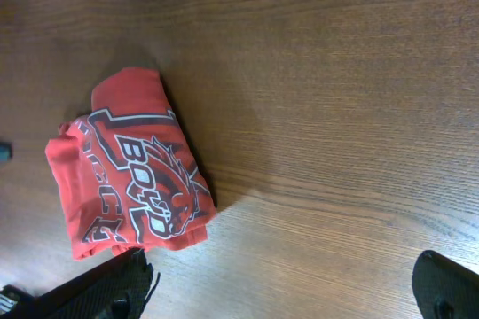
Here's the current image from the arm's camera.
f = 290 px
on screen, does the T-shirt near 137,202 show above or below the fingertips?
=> Above
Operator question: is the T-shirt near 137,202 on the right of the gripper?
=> No
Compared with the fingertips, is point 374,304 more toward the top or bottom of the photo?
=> Bottom
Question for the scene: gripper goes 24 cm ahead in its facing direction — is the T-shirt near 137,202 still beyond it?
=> No
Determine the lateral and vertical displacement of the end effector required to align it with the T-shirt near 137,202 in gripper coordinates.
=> 13.5 cm to the left and 7.7 cm down
